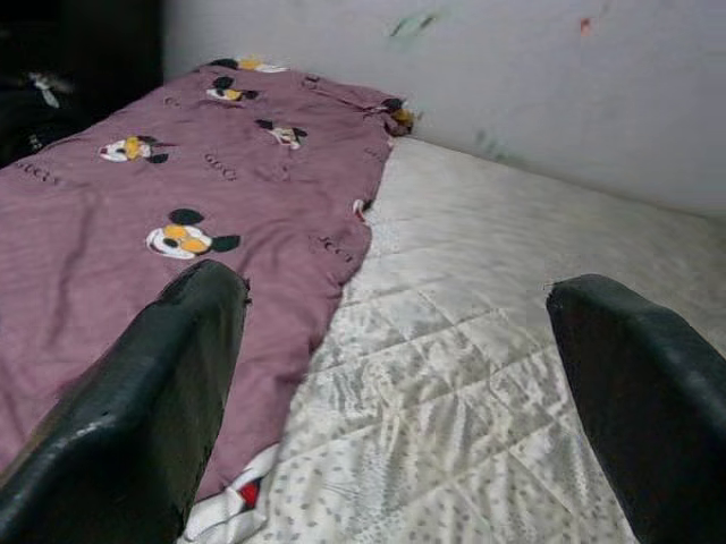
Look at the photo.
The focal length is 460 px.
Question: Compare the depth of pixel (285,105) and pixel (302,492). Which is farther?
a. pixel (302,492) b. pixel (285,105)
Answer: b

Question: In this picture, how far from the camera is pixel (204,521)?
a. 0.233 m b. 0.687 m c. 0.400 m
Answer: c

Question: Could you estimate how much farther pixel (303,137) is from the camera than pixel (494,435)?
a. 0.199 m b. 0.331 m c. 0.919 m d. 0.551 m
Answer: d

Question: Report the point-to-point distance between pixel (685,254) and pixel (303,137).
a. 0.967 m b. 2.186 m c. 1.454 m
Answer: a

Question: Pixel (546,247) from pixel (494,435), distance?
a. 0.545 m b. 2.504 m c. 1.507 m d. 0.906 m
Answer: a

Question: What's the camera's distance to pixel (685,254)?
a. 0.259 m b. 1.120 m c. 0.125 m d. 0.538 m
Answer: b

